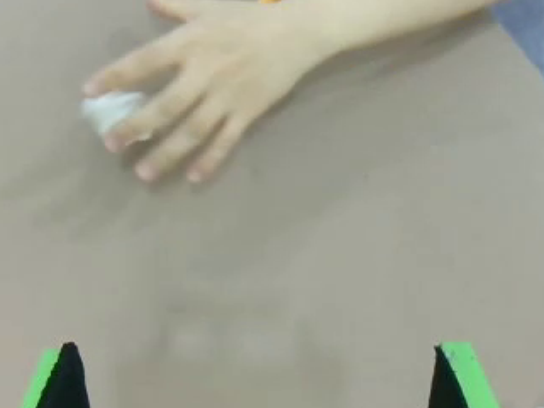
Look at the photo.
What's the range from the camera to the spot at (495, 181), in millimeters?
approx. 506 mm

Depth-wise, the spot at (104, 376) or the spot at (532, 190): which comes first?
the spot at (104, 376)

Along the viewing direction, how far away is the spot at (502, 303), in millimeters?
approx. 483 mm

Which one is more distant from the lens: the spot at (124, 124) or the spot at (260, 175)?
the spot at (260, 175)

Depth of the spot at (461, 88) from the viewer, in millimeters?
approx. 523 mm

